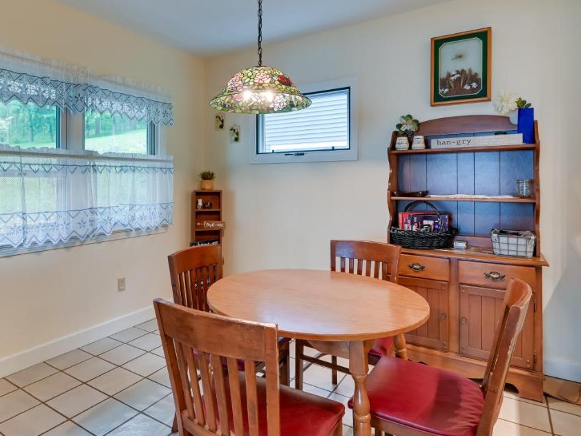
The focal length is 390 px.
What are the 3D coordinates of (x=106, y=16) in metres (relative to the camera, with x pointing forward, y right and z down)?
(2.96, -1.50, -1.63)

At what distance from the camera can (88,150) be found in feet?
9.56

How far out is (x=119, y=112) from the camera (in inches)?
123

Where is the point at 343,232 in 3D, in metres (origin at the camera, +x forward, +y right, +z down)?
(3.38, 0.45, 0.12)

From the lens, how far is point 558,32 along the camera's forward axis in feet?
8.47

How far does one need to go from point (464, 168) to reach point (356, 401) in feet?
6.71

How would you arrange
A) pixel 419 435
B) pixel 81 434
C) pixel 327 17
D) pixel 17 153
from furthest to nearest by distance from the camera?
pixel 327 17
pixel 17 153
pixel 81 434
pixel 419 435

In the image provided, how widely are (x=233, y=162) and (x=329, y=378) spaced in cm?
227

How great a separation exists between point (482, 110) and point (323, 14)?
4.65 ft

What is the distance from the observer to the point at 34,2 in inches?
101

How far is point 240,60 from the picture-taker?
3.83 metres

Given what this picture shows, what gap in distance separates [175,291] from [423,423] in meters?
1.27

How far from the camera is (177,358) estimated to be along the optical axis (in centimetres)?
127

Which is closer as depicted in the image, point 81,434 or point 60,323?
point 81,434

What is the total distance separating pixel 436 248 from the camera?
2758 millimetres

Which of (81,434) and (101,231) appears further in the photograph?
(101,231)

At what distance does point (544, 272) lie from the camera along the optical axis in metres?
2.70

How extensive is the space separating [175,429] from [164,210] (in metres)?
2.02

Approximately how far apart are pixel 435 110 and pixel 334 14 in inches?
43.6

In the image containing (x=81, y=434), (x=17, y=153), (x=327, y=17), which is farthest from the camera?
(x=327, y=17)

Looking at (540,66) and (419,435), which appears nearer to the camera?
(419,435)

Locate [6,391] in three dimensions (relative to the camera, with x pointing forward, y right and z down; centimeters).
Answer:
(237, -177, 107)

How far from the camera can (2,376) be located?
2517mm
